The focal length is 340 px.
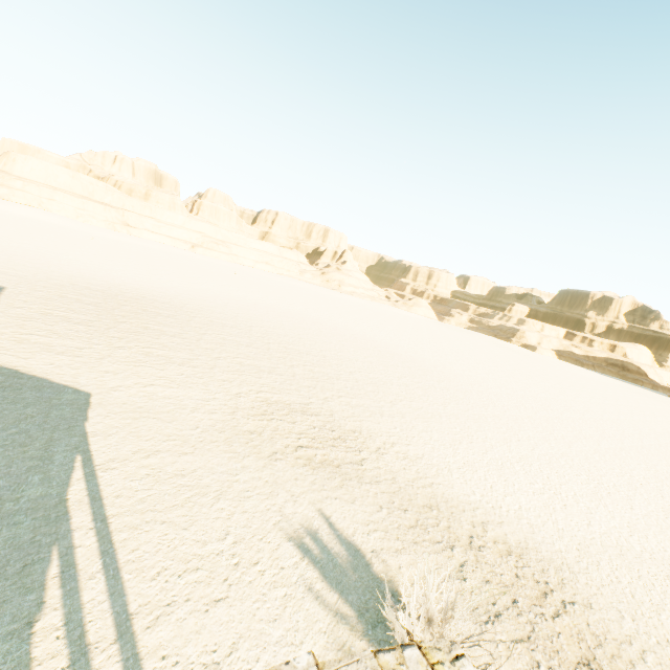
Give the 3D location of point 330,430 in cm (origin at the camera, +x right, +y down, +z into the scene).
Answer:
(-16, 322, 1125)

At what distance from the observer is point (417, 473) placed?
10148mm

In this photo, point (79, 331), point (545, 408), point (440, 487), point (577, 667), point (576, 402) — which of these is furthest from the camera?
point (576, 402)

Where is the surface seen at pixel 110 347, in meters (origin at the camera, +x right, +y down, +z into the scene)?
(-8.54, 0.46, 12.73)

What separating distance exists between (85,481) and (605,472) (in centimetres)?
1929

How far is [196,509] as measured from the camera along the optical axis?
644 centimetres

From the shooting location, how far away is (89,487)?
622cm

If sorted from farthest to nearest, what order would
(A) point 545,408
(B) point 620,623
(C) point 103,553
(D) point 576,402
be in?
(D) point 576,402
(A) point 545,408
(B) point 620,623
(C) point 103,553

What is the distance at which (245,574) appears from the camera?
5.45 m

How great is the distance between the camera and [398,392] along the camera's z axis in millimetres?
17922

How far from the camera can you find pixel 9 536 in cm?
496

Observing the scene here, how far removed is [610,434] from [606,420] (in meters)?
5.74

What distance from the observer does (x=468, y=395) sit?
21.8 meters

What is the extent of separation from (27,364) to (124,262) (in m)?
29.6

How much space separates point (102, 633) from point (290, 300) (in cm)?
4104

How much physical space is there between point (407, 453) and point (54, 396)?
1031 cm

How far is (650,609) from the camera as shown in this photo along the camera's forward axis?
289 inches

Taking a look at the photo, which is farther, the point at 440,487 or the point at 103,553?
the point at 440,487

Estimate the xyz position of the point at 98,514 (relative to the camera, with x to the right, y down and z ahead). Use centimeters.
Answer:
(-404, 307, 573)

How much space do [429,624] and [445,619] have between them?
26 cm

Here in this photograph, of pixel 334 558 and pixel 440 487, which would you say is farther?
pixel 440 487

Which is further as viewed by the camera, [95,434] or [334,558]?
[95,434]

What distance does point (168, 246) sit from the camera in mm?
72625
